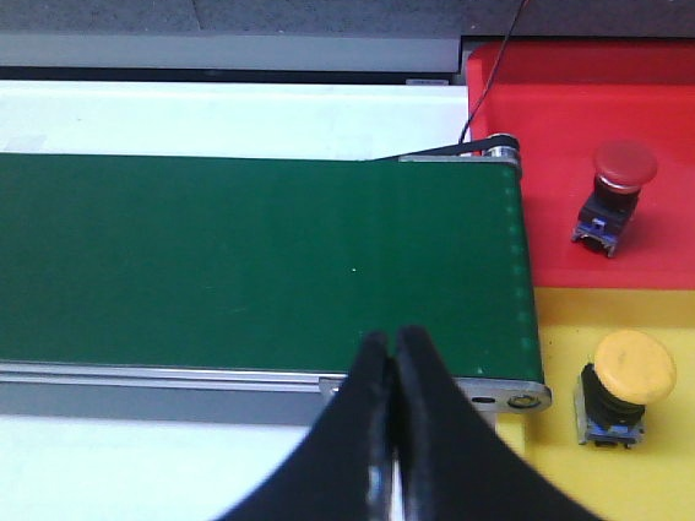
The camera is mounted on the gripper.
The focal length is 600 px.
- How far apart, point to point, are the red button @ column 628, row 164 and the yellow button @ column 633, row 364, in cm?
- Straight line: 13.2cm.
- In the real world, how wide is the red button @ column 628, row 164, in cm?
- Around 3.7cm, I'd say.
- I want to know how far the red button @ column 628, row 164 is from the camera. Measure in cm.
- Somewhere near 37.1cm.
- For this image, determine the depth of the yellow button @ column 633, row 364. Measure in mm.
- I'd estimate 292mm.
